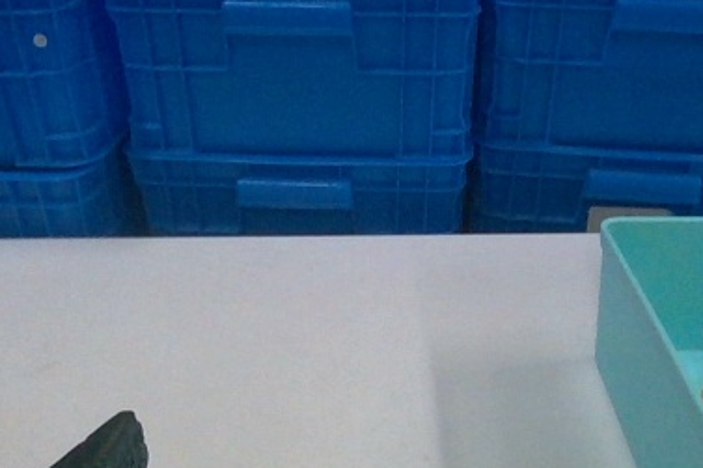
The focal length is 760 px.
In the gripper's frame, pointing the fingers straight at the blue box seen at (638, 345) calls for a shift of 4.8 inches right and 6.9 inches down.
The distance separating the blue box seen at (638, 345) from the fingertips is 12.6 inches.
